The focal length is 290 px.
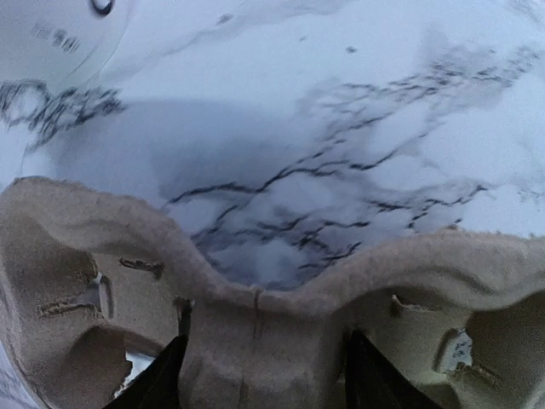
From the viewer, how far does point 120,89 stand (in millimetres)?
112

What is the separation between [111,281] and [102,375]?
51 millimetres

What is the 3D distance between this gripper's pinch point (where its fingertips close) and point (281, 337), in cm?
2.7

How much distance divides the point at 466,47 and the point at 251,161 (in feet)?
0.335

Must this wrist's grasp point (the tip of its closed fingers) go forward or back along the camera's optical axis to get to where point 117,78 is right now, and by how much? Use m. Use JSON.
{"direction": "forward", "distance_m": 0.018}

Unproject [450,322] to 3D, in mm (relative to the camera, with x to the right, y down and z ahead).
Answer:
(70, 46, 90)

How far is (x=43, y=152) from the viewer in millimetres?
120

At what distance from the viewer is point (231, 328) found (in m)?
0.074

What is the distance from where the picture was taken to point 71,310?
0.105m

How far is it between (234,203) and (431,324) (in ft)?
0.283

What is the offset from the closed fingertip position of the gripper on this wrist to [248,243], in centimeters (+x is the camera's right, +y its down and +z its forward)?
(-0.7, -3.7, 1.2)

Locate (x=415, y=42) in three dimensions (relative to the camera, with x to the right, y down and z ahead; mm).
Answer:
(59, -63, 94)

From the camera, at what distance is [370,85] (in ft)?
0.320

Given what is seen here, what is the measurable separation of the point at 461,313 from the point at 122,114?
0.519ft

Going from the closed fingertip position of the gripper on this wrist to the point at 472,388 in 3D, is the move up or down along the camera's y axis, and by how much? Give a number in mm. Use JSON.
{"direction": "down", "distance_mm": 27}

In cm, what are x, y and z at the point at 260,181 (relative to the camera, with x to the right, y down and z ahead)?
(-0.2, -0.7, 10.4)

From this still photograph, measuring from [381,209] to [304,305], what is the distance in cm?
4.6

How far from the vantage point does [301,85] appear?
0.101 m

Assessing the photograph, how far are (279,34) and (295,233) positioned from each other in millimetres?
76

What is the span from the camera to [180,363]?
0.249 feet

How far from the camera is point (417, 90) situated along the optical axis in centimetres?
9.5

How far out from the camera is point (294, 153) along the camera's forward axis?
0.102 m
